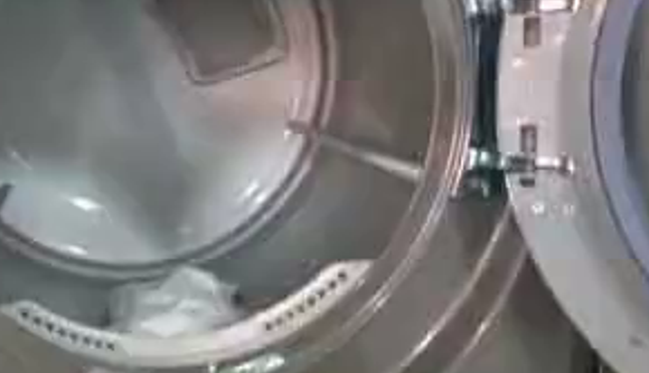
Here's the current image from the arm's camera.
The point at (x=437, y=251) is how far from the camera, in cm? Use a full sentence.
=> From the lens, the point at (x=437, y=251) is about 20.5 cm away.
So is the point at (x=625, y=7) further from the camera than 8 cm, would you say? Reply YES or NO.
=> YES
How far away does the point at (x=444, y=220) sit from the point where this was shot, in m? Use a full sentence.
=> Relative to the camera, the point at (x=444, y=220) sits at a depth of 0.204 m.
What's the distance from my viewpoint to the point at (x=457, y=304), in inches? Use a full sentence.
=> The point at (x=457, y=304) lies at roughly 8.1 in from the camera.
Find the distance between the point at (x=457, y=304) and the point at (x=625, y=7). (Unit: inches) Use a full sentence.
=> In the real scene, the point at (x=457, y=304) and the point at (x=625, y=7) are separated by 3.3 in, point to point.
